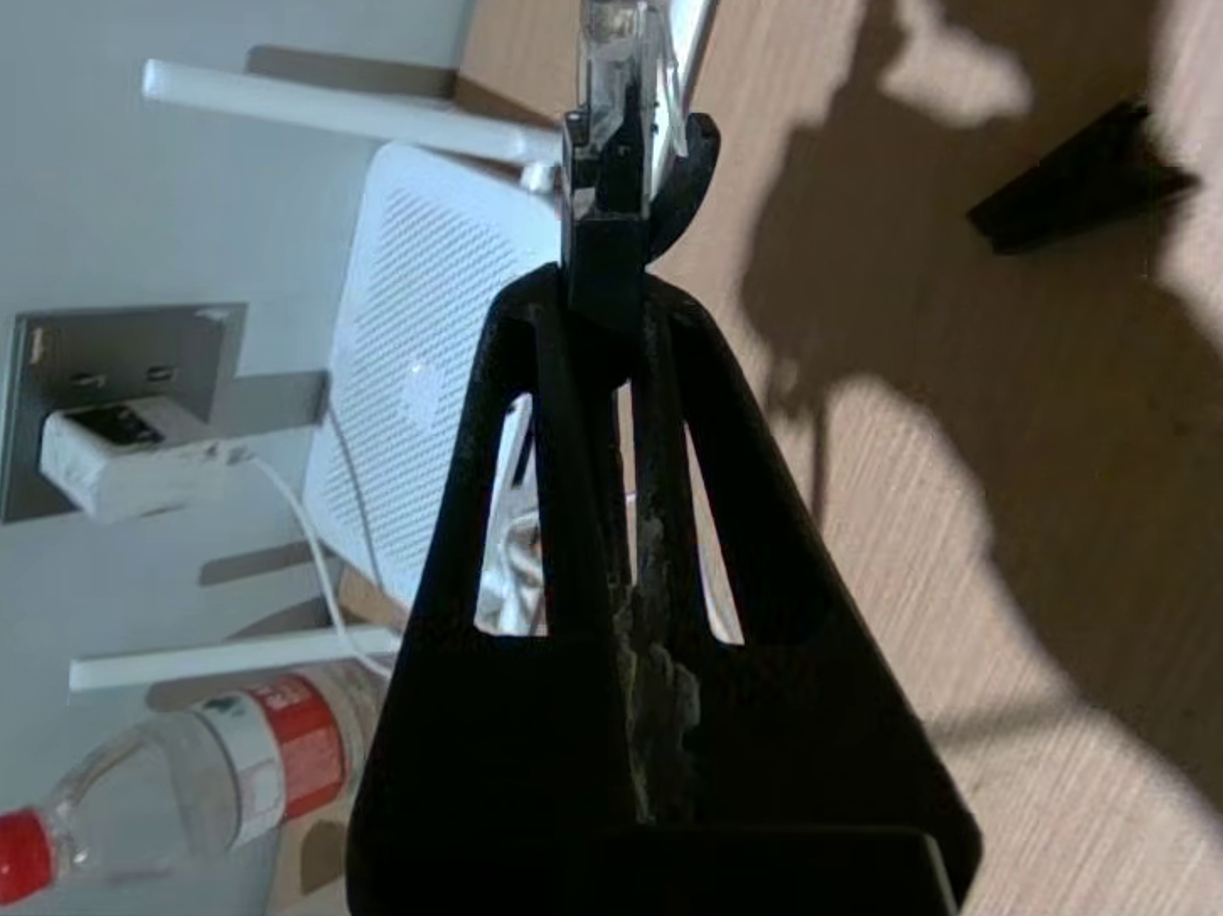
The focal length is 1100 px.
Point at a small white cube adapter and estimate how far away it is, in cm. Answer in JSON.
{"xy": [130, 457], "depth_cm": 42.6}
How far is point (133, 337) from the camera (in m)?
0.446
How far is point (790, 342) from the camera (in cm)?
43.4
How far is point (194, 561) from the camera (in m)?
0.514
